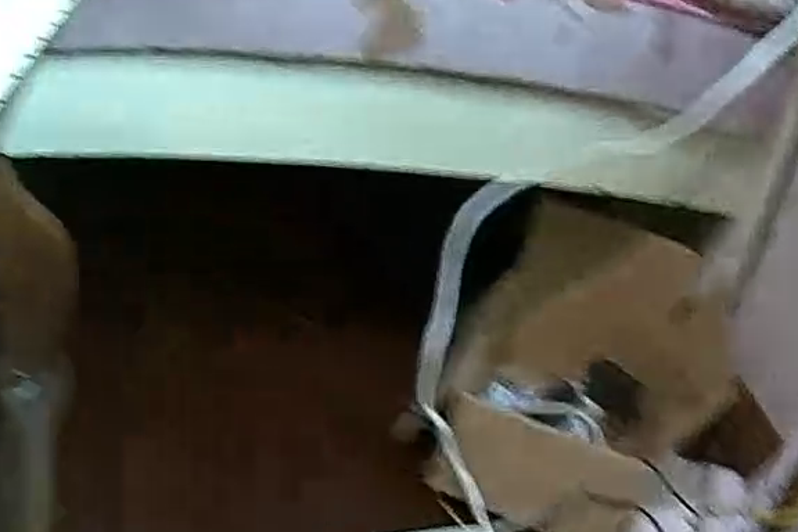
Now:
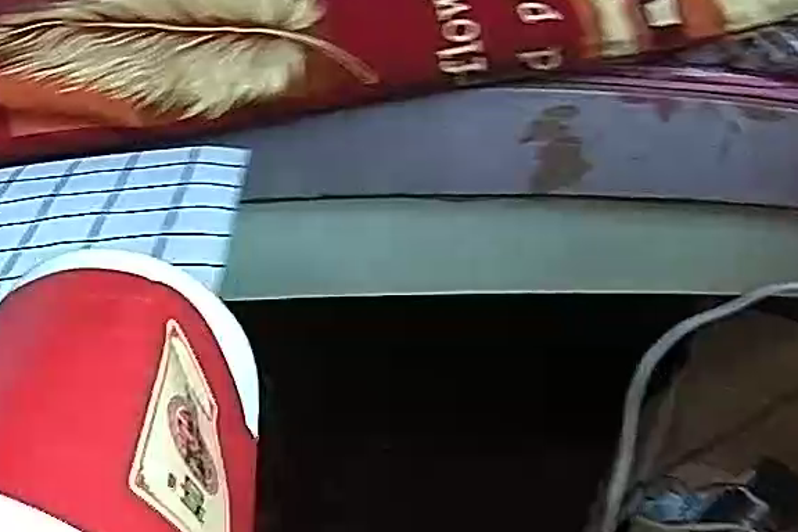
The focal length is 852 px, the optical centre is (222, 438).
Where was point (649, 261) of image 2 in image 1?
[481, 140]
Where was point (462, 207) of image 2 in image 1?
[292, 70]
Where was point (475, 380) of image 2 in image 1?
[307, 278]
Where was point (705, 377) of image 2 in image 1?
[544, 281]
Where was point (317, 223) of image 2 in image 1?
[146, 77]
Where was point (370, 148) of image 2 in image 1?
[203, 4]
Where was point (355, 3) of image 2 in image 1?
out of view
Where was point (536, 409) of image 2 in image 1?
[367, 308]
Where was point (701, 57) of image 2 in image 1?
out of view
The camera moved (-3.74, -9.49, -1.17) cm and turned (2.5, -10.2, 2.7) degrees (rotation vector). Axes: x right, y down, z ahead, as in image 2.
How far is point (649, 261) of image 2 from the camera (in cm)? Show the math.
Match in image 1: (481, 140)
Lens distortion: too large to triangulate
Depth ≈ 70.4 cm
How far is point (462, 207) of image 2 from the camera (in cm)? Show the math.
Match in image 1: (292, 70)
Lens distortion: too large to triangulate
Depth ≈ 68.4 cm
